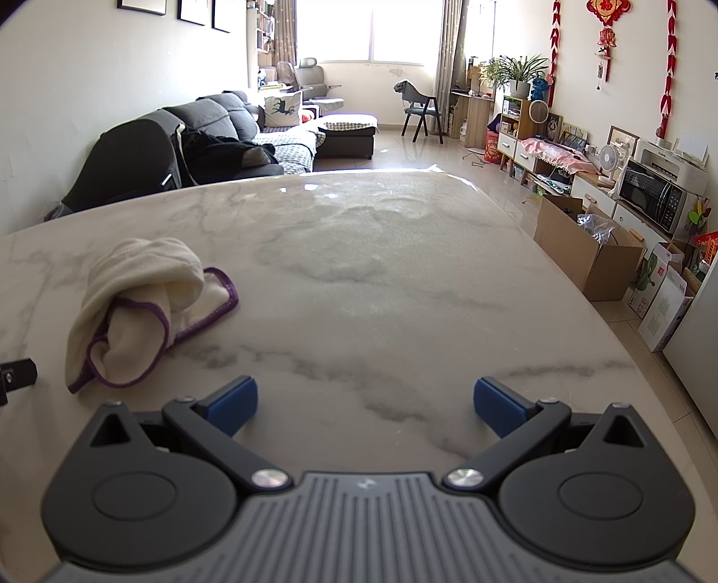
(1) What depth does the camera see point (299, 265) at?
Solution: About 24.4 centimetres.
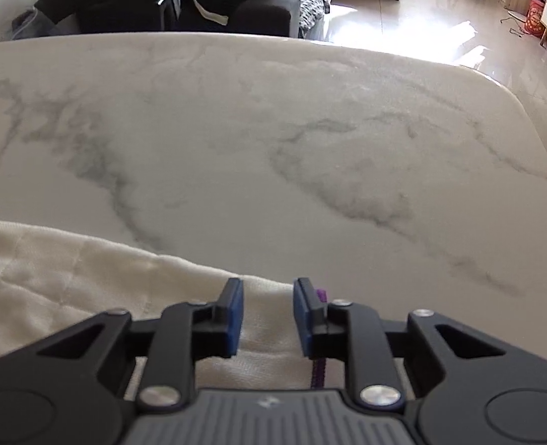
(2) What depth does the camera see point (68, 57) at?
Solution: About 38.2 centimetres.
